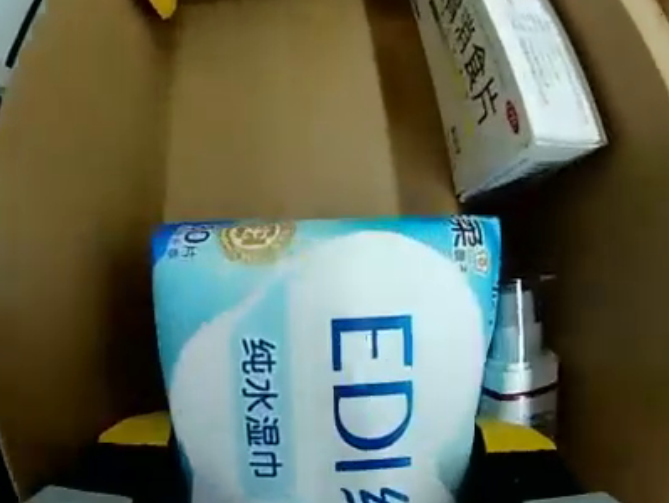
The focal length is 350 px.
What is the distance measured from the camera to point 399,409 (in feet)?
0.239

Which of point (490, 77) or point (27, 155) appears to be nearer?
point (27, 155)

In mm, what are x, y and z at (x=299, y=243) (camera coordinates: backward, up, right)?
(-80, 2, -8)

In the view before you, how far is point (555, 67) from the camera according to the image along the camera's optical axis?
76 millimetres

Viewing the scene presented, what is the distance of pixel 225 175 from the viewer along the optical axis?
135 millimetres

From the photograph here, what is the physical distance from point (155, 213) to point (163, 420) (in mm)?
78

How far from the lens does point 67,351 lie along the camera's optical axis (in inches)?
2.67

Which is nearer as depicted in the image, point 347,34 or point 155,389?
point 155,389

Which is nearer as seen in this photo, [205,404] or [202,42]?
[205,404]

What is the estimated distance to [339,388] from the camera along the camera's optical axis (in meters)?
0.072

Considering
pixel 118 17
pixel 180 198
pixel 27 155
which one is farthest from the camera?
pixel 180 198

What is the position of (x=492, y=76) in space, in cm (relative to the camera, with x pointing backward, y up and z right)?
(-8.9, 5.2, 4.8)

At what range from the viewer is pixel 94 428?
72 millimetres

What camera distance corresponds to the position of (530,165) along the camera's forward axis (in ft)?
0.301

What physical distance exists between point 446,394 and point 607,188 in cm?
7.5

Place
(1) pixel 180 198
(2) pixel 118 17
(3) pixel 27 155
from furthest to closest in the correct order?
(1) pixel 180 198 → (2) pixel 118 17 → (3) pixel 27 155

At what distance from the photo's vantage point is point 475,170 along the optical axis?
116 millimetres

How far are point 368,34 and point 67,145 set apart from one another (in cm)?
13.8

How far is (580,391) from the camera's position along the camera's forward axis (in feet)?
0.298

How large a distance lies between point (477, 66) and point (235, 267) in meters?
0.096

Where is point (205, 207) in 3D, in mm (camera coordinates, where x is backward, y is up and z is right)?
(-133, 18, -51)

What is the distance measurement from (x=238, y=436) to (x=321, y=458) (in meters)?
0.019

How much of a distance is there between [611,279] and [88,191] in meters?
0.155
